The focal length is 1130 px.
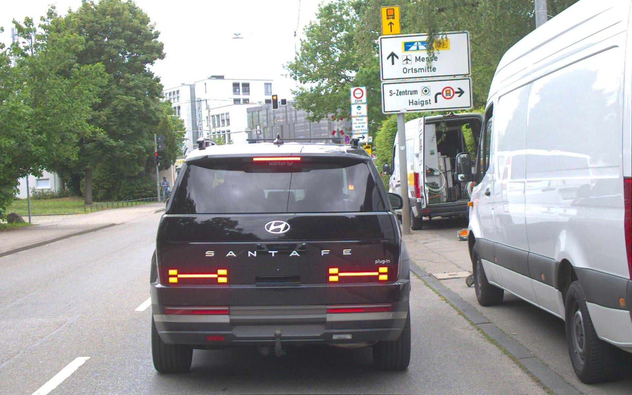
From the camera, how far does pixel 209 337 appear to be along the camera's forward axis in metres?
7.42

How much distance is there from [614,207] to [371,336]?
1834mm

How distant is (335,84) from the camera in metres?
63.9

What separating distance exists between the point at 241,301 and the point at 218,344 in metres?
0.34

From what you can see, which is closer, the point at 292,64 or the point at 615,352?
the point at 615,352

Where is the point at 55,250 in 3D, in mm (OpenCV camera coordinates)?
(-5926, 1313, 25909)

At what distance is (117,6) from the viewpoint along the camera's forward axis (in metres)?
62.3

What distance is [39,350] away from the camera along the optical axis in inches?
376

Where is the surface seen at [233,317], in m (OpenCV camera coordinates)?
(-0.53, 0.81, 7.46)

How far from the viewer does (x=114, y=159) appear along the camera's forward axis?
63558 mm

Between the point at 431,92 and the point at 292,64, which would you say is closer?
the point at 431,92

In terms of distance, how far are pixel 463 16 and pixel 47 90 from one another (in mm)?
16131

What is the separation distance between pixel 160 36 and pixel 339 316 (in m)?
55.5

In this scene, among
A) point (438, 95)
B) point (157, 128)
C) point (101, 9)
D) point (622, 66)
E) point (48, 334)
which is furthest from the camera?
point (157, 128)

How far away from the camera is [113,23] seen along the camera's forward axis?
60.9 m

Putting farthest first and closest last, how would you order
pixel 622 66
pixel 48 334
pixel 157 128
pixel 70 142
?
pixel 157 128, pixel 70 142, pixel 48 334, pixel 622 66

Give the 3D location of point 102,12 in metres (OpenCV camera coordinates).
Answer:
(-11.56, -9.82, 61.57)

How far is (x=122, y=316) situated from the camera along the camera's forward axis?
12.1 metres

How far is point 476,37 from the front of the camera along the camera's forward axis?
24.9 meters

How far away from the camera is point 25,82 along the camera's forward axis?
3495cm

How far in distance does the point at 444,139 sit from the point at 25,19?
17.5 m

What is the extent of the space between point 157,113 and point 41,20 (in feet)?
79.9

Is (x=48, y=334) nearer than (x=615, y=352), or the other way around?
(x=615, y=352)
